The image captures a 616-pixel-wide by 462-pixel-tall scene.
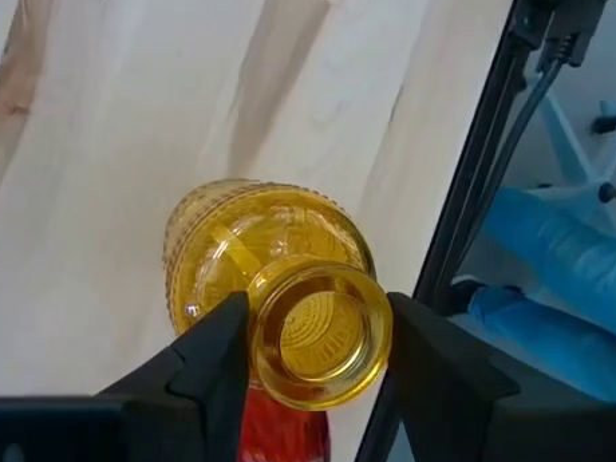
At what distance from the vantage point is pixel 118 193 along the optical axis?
195 millimetres

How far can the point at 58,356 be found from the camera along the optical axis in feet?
0.64

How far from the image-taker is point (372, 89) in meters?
0.23

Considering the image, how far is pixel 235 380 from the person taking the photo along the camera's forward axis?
0.249ft

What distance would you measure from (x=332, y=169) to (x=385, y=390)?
0.449 feet

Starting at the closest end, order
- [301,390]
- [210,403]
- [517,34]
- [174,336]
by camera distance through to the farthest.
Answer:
[210,403] → [301,390] → [174,336] → [517,34]

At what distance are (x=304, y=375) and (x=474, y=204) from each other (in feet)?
0.67

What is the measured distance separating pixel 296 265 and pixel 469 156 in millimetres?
196

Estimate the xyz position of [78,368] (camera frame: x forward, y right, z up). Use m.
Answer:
(0.198, -0.109, -0.065)

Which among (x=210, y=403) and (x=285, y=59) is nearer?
(x=210, y=403)

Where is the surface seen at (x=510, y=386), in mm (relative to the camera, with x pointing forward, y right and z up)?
(64, 29, -22)

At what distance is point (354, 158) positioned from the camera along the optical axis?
0.24 meters

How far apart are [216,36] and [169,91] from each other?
0.03m

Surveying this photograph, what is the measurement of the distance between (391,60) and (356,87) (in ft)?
0.08

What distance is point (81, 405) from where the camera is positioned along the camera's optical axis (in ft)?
0.11

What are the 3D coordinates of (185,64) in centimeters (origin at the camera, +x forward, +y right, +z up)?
(19.9, -5.7, 7.7)

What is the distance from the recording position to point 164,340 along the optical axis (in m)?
0.21

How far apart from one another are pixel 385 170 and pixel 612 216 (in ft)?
3.75

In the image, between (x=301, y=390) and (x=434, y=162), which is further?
(x=434, y=162)

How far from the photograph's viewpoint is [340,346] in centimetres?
9.8

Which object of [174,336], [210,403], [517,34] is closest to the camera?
[210,403]

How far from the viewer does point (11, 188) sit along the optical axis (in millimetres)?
179

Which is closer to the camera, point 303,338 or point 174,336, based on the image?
point 303,338
